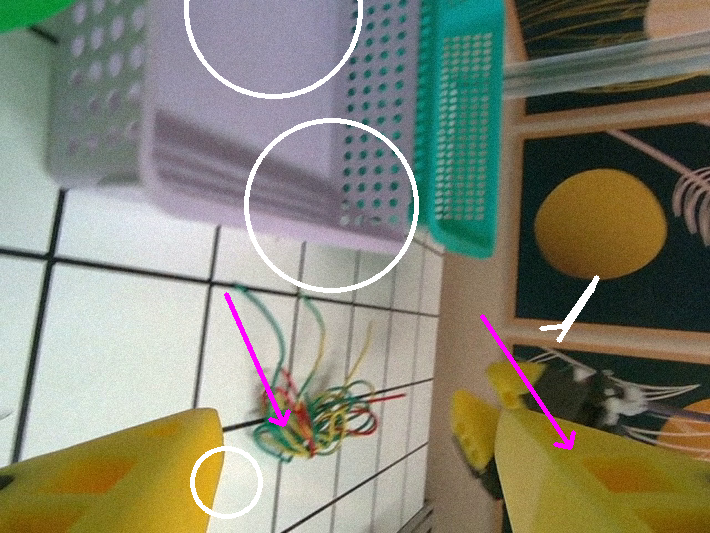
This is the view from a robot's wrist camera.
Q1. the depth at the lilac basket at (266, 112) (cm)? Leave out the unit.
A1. 32.7

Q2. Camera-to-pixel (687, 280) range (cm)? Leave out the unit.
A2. 61.9

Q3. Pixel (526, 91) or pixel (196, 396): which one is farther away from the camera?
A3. pixel (526, 91)

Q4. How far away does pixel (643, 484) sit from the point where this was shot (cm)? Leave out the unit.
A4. 6.9

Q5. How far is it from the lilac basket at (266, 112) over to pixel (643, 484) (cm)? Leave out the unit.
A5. 31.9

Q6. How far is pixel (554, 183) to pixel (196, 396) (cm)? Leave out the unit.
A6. 65.6

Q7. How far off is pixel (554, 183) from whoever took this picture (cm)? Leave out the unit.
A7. 72.2

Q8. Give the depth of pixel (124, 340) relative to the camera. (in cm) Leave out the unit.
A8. 23.7

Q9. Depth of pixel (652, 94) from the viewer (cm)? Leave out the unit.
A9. 67.1

